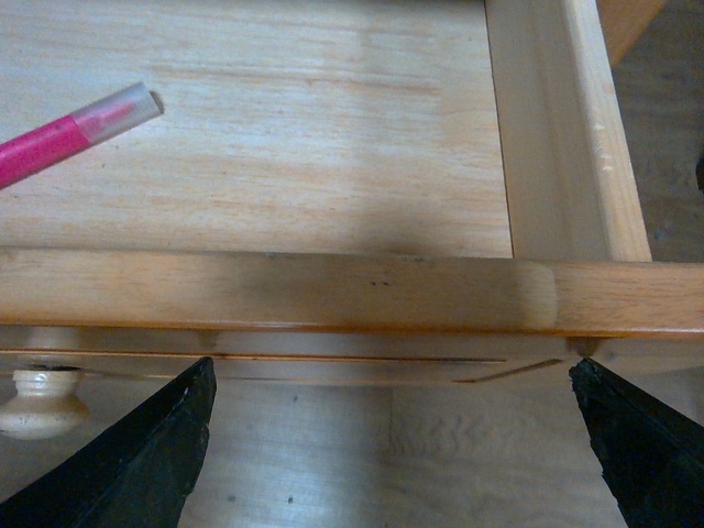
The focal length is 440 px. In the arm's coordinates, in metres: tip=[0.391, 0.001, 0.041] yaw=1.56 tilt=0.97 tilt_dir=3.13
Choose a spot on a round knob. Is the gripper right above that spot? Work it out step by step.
Round knob: at (45, 409)
Spot straight below the gripper: (386, 367)
Offset right in the image ~ -0.102 m
Offset up in the image ~ -0.005 m
Image right, in the arm's axes = (cos(yaw), sin(yaw)) = (cos(1.56), sin(1.56)) = (0.011, 1.000)
Image up, in the arm's axes = (-sin(yaw), cos(yaw)) = (-1.000, 0.011)
Move = offset right * image right + offset up * image up = -0.102 * (0.011, 1.000) + (-0.005) * (-1.000, 0.011) = (0.004, -0.102) m
Target = tip + move = (0.391, 0.001) + (0.004, -0.102) = (0.395, -0.101) m
Distance to move = sqrt(0.004**2 + (-0.102)**2) = 0.102 m
Lined up (within 0.02 m)? 0.102 >= 0.02, so no
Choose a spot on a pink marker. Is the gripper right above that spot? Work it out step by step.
Pink marker: at (99, 121)
Spot straight below the gripper: (386, 367)
Offset right in the image ~ -0.122 m
Offset up in the image ~ 0.120 m
Image right, in the arm's axes = (cos(yaw), sin(yaw)) = (cos(1.56), sin(1.56)) = (0.011, 1.000)
Image up, in the arm's axes = (-sin(yaw), cos(yaw)) = (-1.000, 0.011)
Move = offset right * image right + offset up * image up = -0.122 * (0.011, 1.000) + 0.120 * (-1.000, 0.011) = (-0.121, -0.121) m
Target = tip + move = (0.391, 0.001) + (-0.121, -0.121) = (0.270, -0.120) m
Distance to move = sqrt((-0.121)**2 + (-0.121)**2) = 0.171 m
Lined up (within 0.02 m)? 0.171 >= 0.02, so no
